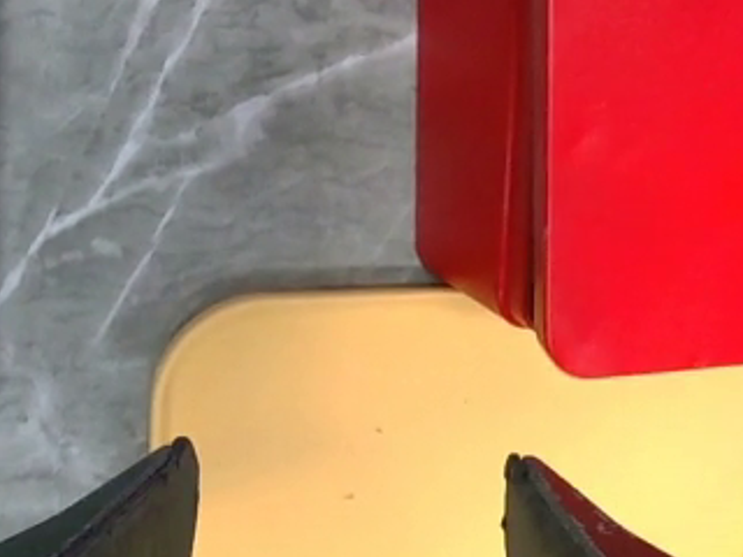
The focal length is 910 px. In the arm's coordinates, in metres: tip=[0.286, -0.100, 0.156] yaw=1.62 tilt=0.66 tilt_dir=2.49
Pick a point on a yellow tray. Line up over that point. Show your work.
Yellow tray: pixel (354, 421)
Going straight down, the gripper lands at: (144, 250)
Offset right in the picture ≈ 0.068 m
Offset up in the picture ≈ -0.069 m
Picture right, in the arm's axes = (cos(yaw), sin(yaw)) = (cos(1.62), sin(1.62)) = (-0.049, 0.999)
Picture up, in the arm's axes = (-sin(yaw), cos(yaw)) = (-0.999, -0.049)
Move = offset right * picture right + offset up * picture up = 0.068 * (-0.049, 0.999) + (-0.069) * (-0.999, -0.049) = (0.066, 0.071) m
Goal = tip + move = (0.286, -0.100) + (0.066, 0.071) = (0.352, -0.029) m
Distance to move = sqrt(0.066^2 + 0.071^2) = 0.097 m
Lined up before moving (within 0.02 m)? 0.097 >= 0.02, so no
